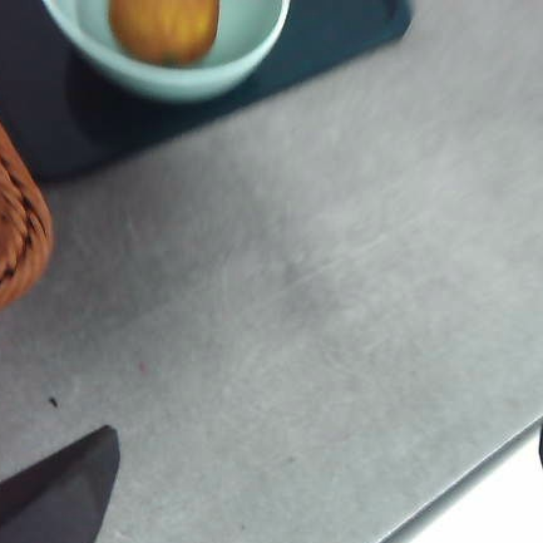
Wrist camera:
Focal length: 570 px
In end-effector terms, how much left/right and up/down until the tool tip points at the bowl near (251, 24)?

Slide 1.8 in left and 4.1 in up.

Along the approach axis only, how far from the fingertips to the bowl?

Around 9.6 in forward.

